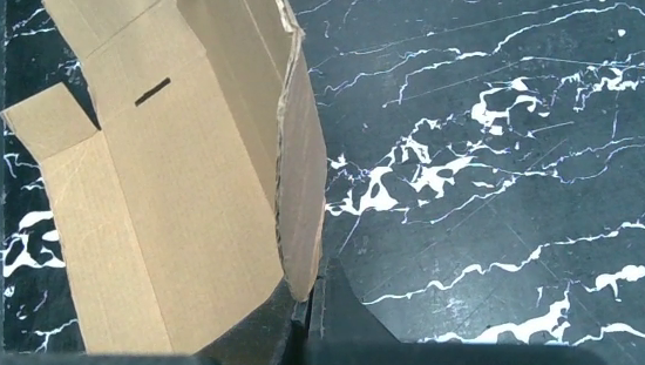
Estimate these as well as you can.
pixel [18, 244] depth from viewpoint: 13 inches.
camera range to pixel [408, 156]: 12 inches.
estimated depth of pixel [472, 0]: 13 inches.
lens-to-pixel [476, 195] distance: 12 inches.
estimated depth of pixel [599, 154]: 11 inches.
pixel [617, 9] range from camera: 13 inches.
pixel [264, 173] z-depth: 12 inches.
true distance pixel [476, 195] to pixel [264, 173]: 5 inches.
